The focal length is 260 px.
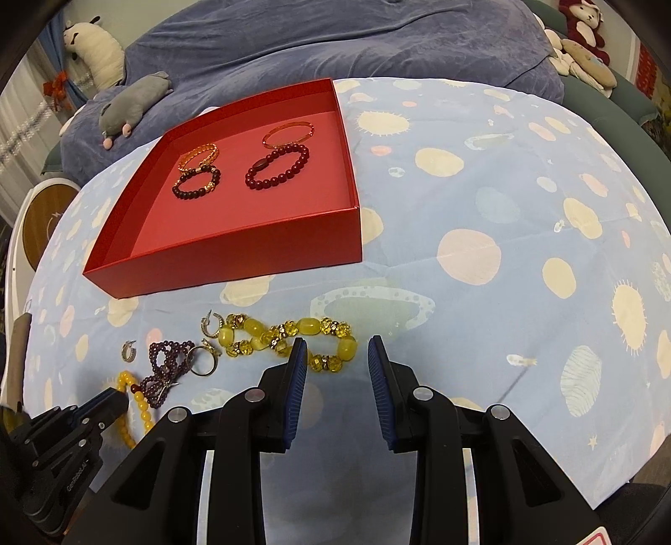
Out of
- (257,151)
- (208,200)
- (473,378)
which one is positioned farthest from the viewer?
(257,151)

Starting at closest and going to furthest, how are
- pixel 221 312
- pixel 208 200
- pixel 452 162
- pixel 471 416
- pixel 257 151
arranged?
pixel 471 416
pixel 221 312
pixel 452 162
pixel 208 200
pixel 257 151

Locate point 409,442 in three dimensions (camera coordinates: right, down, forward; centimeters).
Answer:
(2.2, 4.8, 6.5)

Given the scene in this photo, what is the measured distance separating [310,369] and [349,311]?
41 millimetres

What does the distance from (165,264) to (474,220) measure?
0.22 meters

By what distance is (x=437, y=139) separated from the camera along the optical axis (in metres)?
0.23

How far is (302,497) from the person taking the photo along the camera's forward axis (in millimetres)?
105

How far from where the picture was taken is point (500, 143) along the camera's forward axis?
21.7 cm

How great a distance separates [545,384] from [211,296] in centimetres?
23.3

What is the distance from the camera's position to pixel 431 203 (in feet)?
0.61

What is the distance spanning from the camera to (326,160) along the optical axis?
0.23 metres

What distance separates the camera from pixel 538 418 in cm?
10.1

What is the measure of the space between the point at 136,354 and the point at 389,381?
0.20 meters

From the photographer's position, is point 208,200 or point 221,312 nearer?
point 221,312

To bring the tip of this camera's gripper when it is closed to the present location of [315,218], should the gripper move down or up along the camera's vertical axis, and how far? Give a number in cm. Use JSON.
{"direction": "up", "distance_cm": 6.8}

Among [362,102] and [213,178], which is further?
[362,102]

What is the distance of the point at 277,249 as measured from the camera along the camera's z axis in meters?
0.15

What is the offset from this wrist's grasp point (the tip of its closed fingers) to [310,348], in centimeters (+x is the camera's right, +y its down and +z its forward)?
(-1.7, 0.2, 1.8)

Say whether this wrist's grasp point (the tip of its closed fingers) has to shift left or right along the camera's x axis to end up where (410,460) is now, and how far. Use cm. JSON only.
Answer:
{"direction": "right", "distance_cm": 3.7}

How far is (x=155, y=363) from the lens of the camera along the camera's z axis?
5.36 inches

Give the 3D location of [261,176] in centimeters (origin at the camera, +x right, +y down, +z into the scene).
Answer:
(-7.3, -10.3, 23.3)

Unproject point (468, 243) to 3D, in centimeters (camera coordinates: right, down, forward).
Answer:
(9.2, -2.7, 16.4)

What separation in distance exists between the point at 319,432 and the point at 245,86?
92.5cm

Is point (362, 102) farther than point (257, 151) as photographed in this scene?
Yes

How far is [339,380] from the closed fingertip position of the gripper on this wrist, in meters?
0.02

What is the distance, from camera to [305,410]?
0.13m

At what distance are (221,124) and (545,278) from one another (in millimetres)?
390
